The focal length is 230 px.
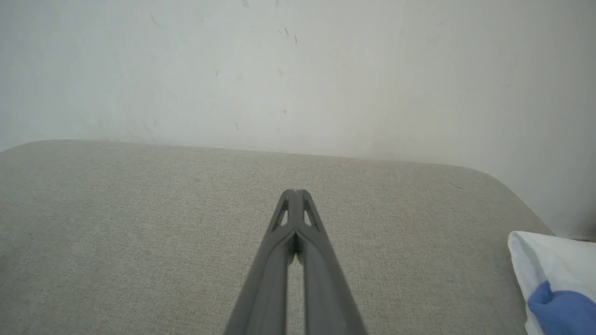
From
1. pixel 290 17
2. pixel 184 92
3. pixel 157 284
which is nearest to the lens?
pixel 157 284

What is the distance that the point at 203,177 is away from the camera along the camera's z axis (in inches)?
14.25

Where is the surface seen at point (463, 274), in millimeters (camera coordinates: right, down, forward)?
(176, 113, 236)

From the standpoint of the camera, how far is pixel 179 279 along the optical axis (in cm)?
21.9

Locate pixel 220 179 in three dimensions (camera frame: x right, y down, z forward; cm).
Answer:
(-11.9, 1.9, 35.9)

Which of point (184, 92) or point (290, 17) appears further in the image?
point (184, 92)

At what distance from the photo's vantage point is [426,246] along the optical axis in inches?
10.38

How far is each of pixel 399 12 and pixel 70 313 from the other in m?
0.608

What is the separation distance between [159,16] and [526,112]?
2.657 ft

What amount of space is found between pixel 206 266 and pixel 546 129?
73.1 centimetres

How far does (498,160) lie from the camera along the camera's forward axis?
551 millimetres

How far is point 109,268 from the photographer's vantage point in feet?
0.739

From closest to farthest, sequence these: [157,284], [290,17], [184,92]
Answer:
1. [157,284]
2. [290,17]
3. [184,92]

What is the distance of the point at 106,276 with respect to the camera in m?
0.219

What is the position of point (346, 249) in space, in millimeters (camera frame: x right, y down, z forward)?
(55, 92, 254)

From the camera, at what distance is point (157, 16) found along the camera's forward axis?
0.465 m

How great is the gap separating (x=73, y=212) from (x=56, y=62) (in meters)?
0.530

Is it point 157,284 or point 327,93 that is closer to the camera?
point 157,284

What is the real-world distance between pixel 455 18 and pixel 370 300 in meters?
0.492

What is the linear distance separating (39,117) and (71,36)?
0.340 meters

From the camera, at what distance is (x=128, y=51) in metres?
0.515

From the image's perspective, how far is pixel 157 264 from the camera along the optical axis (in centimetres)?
23.1

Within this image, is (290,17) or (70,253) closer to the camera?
(70,253)
